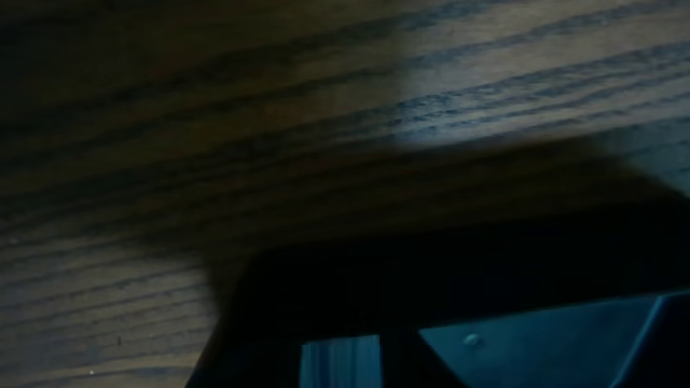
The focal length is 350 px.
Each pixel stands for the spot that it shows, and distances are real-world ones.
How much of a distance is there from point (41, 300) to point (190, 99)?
0.09 metres

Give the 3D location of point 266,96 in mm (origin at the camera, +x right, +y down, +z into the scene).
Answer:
(-18, -25, 90)

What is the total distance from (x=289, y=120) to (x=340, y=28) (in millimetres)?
26

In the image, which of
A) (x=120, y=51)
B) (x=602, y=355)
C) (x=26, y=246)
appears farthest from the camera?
(x=602, y=355)

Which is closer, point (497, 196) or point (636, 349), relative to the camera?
point (497, 196)

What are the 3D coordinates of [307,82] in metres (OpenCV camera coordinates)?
(-0.008, -0.029, 0.089)

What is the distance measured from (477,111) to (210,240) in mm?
88

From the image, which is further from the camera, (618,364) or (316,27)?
(618,364)

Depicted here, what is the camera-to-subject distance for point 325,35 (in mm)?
85

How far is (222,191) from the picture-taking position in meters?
0.10

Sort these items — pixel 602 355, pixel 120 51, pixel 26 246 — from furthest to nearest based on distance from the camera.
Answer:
pixel 602 355 → pixel 26 246 → pixel 120 51

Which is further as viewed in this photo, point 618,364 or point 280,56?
point 618,364

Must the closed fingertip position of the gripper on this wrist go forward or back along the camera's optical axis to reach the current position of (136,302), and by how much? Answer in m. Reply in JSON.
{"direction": "forward", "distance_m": 0.018}

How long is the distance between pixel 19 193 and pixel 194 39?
0.213ft

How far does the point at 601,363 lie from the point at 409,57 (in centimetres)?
16.2

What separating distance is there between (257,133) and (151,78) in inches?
1.11

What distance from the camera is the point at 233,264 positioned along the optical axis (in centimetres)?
11.3

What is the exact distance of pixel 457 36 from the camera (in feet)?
0.29

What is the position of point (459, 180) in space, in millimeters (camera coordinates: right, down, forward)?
(38, -4, 108)

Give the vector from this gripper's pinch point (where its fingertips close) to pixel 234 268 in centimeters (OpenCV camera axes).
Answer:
(-3.4, -1.2, 1.7)

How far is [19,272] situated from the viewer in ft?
0.35

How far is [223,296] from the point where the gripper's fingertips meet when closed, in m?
0.04

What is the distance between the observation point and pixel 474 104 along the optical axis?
98 mm

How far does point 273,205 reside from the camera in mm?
104

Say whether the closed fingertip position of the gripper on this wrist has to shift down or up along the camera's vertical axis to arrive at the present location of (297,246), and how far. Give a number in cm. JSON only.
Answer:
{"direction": "up", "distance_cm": 1.9}

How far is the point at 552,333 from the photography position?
0.14 metres

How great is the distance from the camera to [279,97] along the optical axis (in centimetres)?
9.0
